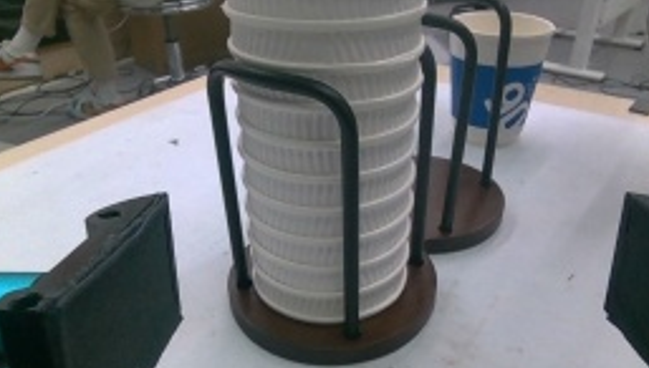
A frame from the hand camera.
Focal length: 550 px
I'd like to know the distance between the loose cup at column 518, row 74 and pixel column 339, row 149.
248 millimetres
The loose cup at column 518, row 74 — depth?
403 millimetres
Which sits in front relative to the camera, pixel column 604, row 109 or pixel column 339, row 149?
pixel column 339, row 149
Find the difference in distance from the camera, pixel column 443, row 102 versus pixel column 561, row 260.
232 millimetres
